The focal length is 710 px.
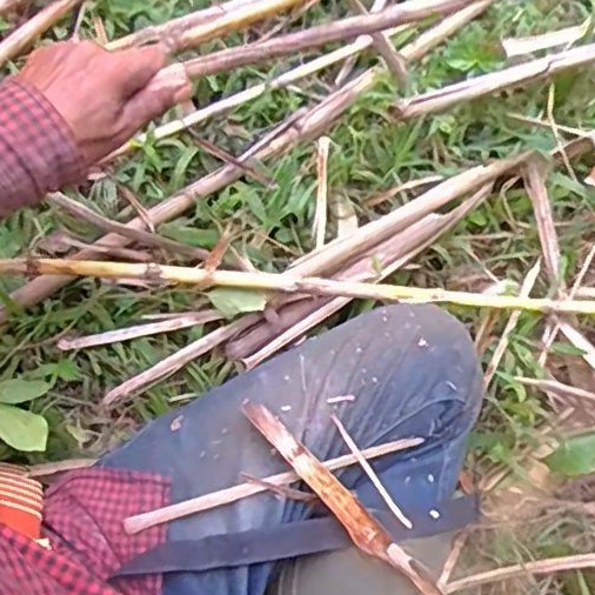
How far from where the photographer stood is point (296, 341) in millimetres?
602

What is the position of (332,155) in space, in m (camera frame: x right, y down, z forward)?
(0.031, -0.128, 0.655)

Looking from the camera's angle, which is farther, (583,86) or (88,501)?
(583,86)

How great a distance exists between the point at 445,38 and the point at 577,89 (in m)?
0.136

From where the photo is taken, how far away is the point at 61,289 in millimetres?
620

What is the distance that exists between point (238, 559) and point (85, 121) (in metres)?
0.317

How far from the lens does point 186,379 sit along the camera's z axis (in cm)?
62.5

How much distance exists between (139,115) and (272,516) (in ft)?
0.979

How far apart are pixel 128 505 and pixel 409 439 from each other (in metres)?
0.219

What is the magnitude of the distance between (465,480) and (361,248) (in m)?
0.223

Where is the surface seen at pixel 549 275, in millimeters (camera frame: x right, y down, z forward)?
(217, -18, 626)

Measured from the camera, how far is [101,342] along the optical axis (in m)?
0.611

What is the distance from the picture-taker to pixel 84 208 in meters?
0.627

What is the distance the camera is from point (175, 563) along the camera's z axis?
1.616ft

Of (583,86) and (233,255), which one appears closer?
(233,255)

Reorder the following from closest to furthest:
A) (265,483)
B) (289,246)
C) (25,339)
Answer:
(265,483), (25,339), (289,246)

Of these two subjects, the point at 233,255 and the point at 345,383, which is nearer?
the point at 345,383

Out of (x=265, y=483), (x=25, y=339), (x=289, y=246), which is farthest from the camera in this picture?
(x=289, y=246)

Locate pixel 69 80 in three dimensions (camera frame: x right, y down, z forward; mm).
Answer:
(-136, -130, 427)

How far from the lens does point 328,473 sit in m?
0.533

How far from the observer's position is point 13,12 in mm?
661

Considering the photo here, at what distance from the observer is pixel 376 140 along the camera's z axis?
0.664 m

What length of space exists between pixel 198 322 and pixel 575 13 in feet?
1.576
